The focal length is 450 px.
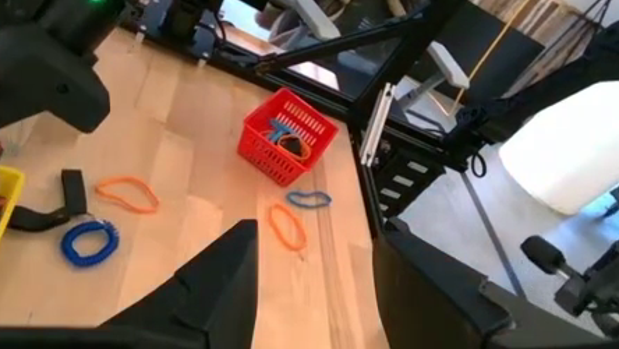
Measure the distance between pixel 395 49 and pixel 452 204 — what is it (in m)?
1.915

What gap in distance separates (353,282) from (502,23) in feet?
9.984

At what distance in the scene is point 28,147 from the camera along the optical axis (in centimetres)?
44.4

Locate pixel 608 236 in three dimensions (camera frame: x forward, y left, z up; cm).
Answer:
(336.6, -209.4, -43.4)

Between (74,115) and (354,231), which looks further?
(354,231)

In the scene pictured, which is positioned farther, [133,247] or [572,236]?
[572,236]

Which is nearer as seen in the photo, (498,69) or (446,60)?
(446,60)

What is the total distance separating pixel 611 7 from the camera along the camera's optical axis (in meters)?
3.050

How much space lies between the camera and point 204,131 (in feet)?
1.999

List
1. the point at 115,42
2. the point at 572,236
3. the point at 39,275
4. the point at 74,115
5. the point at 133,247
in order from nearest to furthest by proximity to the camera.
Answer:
the point at 74,115, the point at 39,275, the point at 133,247, the point at 115,42, the point at 572,236

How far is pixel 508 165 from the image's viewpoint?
10.637 feet

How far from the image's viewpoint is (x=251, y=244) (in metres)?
0.091

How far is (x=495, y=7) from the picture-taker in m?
3.127

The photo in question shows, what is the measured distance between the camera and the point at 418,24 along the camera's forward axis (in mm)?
693

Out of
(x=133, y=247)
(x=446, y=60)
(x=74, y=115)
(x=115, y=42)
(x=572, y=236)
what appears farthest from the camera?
(x=572, y=236)

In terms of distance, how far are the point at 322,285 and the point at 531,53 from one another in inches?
125.99

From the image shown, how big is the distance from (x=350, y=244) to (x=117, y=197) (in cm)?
30.6

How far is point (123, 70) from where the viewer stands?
60.5 cm

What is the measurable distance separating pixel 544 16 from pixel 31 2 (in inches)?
137.67

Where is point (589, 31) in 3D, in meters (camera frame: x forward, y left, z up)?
(3.134, -1.854, 0.957)

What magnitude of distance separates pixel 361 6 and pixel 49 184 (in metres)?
1.227

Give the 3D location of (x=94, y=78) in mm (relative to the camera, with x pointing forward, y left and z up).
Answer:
(227, 114, 50)

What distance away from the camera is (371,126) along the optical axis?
30.65 inches
